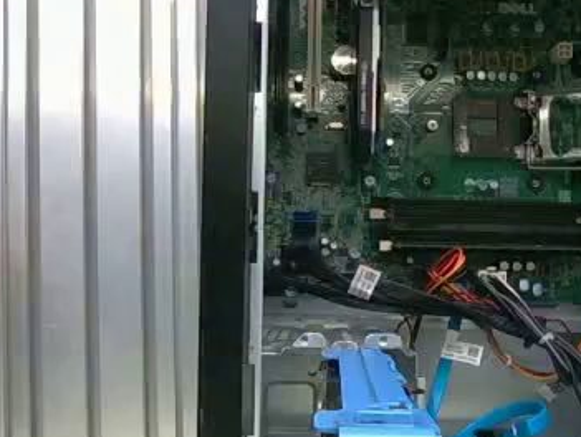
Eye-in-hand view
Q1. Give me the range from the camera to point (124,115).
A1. Approximately 0.472 metres.

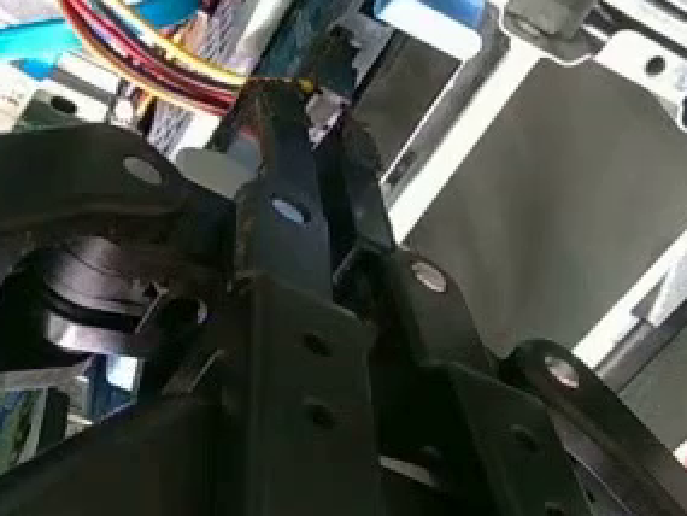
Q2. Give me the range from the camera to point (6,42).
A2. Approximately 0.197 metres.

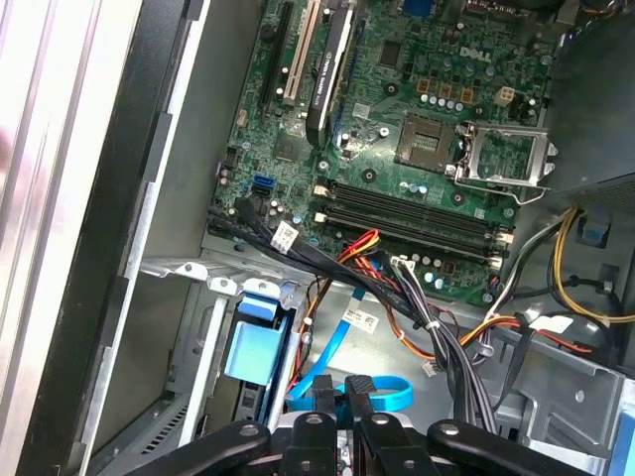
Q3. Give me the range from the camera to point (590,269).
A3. Approximately 0.328 metres.

